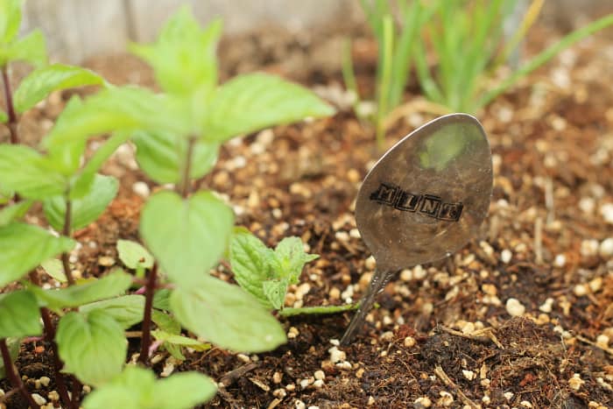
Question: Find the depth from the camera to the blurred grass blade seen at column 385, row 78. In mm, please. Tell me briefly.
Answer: 485mm.

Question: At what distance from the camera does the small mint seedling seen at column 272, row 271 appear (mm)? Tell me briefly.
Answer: Estimated at 349mm.

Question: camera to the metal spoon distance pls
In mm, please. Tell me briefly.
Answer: Close to 345mm.

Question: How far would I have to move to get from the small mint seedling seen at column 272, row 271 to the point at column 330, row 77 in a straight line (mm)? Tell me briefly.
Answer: roughly 216mm

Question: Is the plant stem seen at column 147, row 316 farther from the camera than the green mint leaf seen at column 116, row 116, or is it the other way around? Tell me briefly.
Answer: Probably the plant stem.

